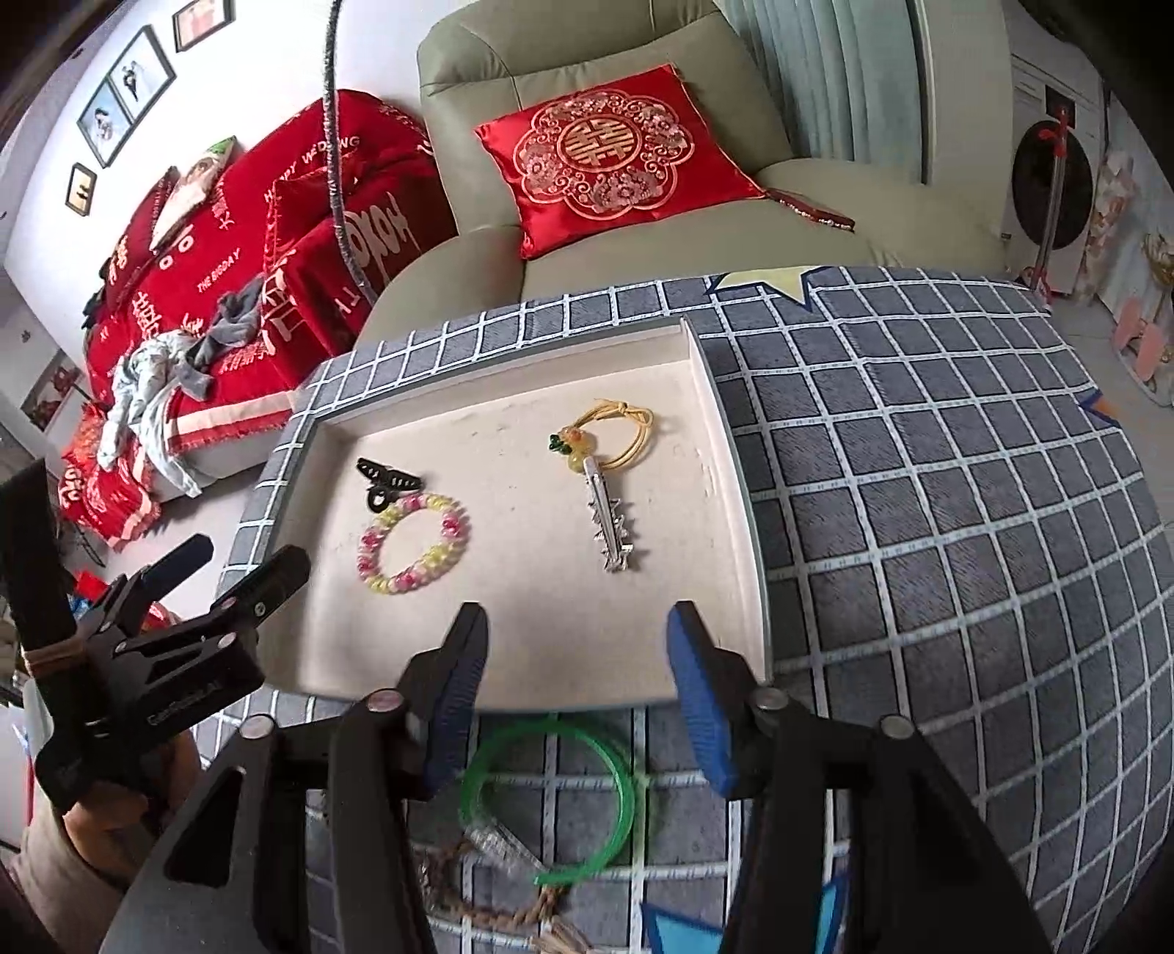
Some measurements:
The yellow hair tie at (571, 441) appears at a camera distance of 9.9 inches.
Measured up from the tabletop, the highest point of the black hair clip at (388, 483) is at 1.0 inches.
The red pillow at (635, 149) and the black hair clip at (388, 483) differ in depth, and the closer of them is the black hair clip.
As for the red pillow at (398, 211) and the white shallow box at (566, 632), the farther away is the red pillow.
